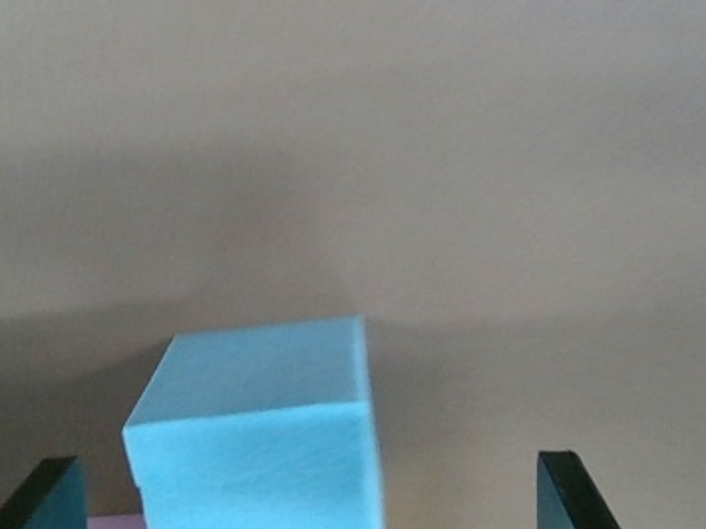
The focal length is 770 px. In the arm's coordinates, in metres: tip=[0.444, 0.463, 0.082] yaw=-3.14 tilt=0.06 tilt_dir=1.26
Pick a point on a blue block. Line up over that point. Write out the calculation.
Blue block: pixel (249, 432)
Going straight down, the gripper lands at: (318, 418)
Error right in the image ≈ -0.017 m
Error up in the image ≈ -0.003 m
Image right, in the arm's axes = (cos(yaw), sin(yaw)) = (cos(-3.14), sin(-3.14)) = (-1.000, -0.002)
Image up, in the arm's axes = (-sin(yaw), cos(yaw)) = (0.002, -1.000)
Move = error right × image right + error up × image up = -0.017 × (-1.000, -0.002) + (-0.003) × (0.002, -1.000) = (0.017, 0.003) m
Target = tip + move = (0.444, 0.463) + (0.017, 0.003) = (0.461, 0.466) m
Length of the move = √(0.017² + 0.003²) = 0.017 m
Lined up before moving (within 0.02 m)? 0.017 < 0.02, so yes
